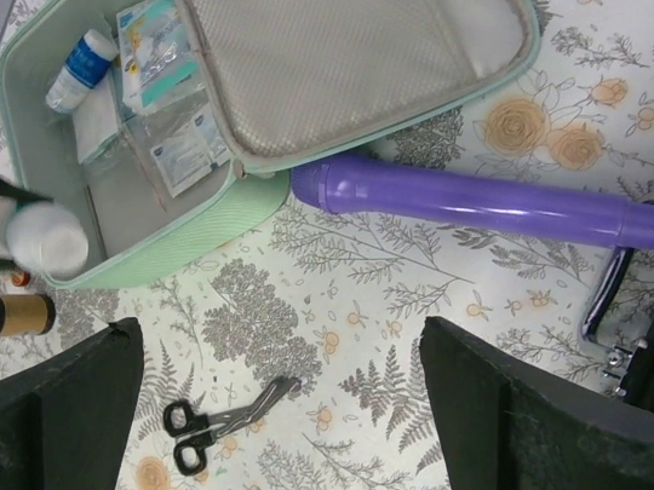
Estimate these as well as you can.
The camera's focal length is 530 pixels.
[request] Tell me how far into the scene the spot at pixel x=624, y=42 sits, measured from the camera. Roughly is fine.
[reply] Estimated at 0.35 metres.
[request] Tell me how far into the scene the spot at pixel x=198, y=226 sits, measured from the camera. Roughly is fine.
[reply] Estimated at 0.39 metres.
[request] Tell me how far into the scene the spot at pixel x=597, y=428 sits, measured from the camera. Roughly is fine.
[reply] Estimated at 0.07 metres.
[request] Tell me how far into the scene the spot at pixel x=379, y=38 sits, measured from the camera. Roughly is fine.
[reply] Estimated at 0.36 metres.
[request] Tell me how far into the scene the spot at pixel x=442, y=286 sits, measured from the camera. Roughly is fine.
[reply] Estimated at 0.38 metres.
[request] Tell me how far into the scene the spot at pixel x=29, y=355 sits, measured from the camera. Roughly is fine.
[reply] Estimated at 0.56 metres.
